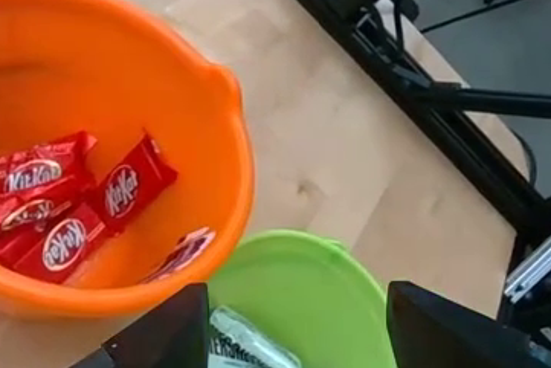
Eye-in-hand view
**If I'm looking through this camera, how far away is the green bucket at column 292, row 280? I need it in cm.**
31.6cm

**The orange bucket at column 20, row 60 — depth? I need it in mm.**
266mm

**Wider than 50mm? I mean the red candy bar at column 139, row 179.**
nope

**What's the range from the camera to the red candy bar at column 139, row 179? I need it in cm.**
31.1cm

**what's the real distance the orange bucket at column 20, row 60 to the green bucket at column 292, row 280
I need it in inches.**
8.0in

